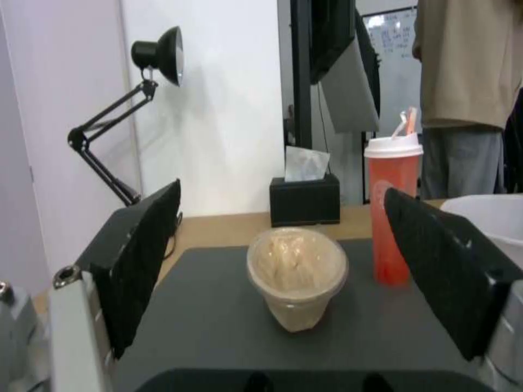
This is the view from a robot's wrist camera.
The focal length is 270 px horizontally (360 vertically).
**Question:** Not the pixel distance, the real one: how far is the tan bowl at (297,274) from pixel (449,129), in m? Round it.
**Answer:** About 1.12m, straight-line.

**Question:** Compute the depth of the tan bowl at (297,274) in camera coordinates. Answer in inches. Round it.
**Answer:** I'd estimate 18in.

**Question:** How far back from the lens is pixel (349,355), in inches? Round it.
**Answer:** Somewhere near 13in.

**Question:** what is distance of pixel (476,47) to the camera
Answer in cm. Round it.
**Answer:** 104cm.

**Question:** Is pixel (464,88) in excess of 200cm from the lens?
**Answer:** No.

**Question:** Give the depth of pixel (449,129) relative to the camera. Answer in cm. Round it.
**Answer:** Looks like 118cm.

